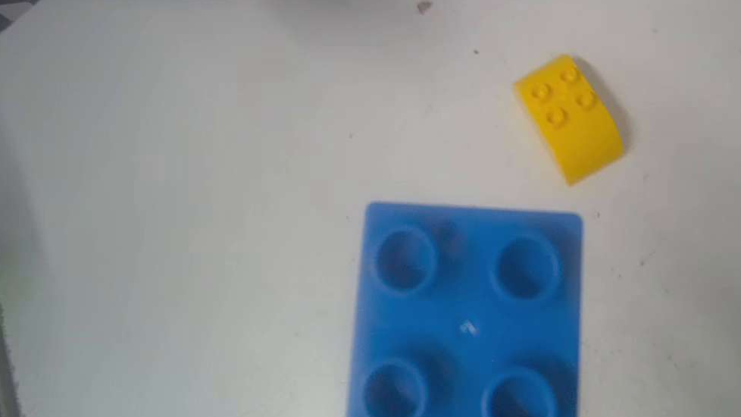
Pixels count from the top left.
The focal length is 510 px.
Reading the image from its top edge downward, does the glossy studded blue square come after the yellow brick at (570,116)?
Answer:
Yes.
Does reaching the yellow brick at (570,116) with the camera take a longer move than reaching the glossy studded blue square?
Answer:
Yes.
